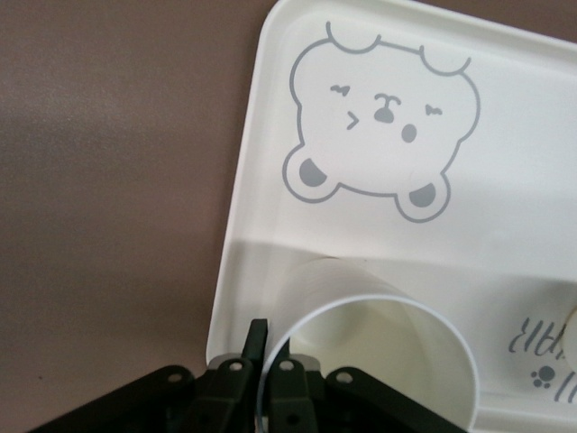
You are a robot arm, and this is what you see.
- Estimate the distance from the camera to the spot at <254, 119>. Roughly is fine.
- Approx. 18 cm.
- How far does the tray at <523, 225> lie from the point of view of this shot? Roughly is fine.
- Approx. 20 cm.
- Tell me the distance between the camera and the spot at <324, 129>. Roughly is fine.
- Approx. 18 cm.
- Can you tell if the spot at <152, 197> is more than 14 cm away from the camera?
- Yes.
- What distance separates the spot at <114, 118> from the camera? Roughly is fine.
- Approx. 17 cm.
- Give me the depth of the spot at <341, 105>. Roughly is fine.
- Approx. 18 cm.
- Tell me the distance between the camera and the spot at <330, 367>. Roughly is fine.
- Approx. 19 cm.
